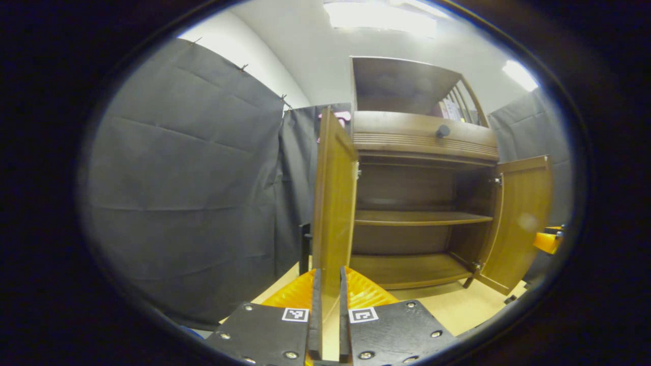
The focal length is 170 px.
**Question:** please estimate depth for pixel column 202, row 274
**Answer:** The depth is 62.7 centimeters.

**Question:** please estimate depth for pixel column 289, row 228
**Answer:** The depth is 146.6 centimeters.

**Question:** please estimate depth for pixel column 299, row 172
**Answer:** The depth is 157.4 centimeters.

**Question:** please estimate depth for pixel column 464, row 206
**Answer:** The depth is 62.6 centimeters.

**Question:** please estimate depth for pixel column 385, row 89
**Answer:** The depth is 81.9 centimeters.

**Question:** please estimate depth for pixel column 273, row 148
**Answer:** The depth is 147.1 centimeters.

